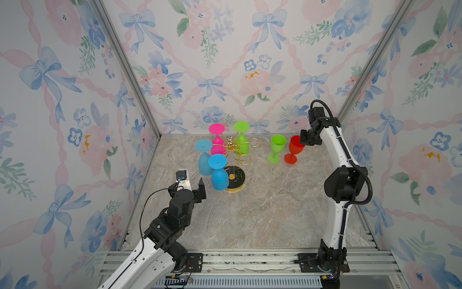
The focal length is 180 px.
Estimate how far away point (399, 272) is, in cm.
74.2
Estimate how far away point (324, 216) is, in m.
0.889
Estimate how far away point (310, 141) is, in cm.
84.4
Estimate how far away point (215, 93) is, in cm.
103.3
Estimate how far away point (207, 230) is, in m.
0.842
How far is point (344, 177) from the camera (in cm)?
56.4
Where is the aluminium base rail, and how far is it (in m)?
(254, 268), 0.747 m
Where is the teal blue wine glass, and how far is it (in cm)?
(204, 146), 77.3 cm
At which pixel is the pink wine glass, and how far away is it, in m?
(218, 146), 0.775 m
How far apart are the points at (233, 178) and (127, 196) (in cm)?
55.9
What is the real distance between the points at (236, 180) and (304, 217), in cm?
38.9
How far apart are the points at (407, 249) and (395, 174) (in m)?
0.297
